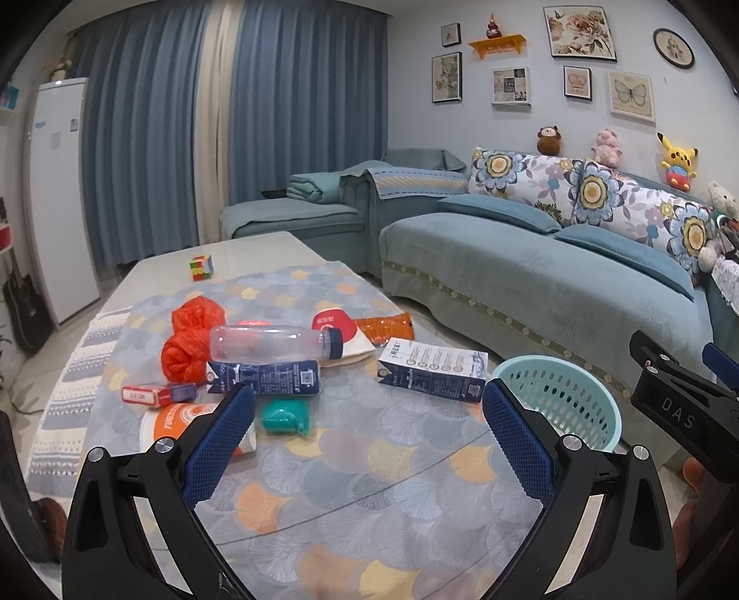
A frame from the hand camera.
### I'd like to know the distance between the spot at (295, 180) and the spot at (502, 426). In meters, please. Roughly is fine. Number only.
1.93

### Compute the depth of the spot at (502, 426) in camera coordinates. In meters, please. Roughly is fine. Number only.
0.09

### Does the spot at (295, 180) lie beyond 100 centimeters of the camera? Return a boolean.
True

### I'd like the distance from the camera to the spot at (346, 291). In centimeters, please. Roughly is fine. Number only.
58

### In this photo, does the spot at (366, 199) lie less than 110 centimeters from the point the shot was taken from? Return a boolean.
False

